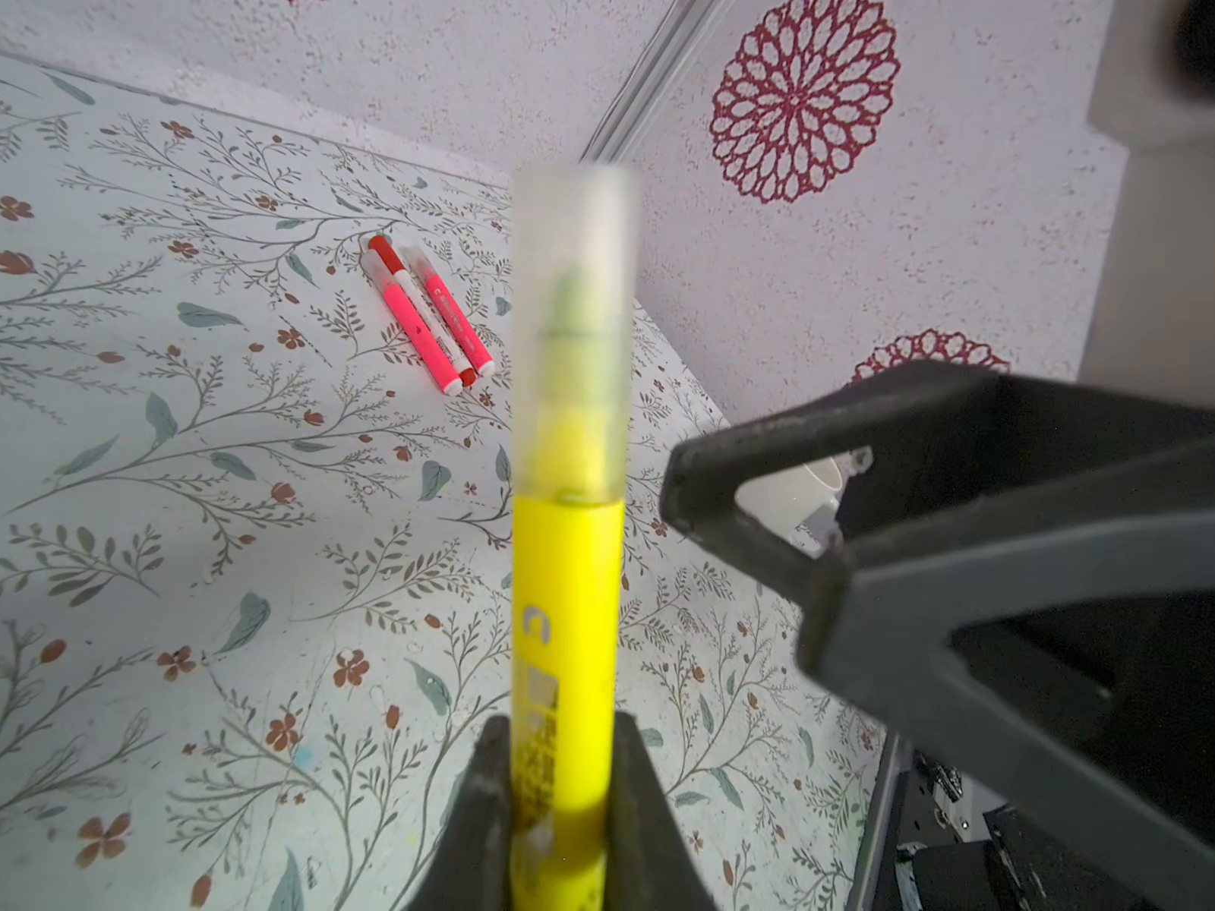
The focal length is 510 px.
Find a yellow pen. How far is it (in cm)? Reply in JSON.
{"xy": [572, 257], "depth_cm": 5.8}
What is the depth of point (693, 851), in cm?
29.4
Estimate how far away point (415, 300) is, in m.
0.41
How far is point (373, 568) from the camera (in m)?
0.28
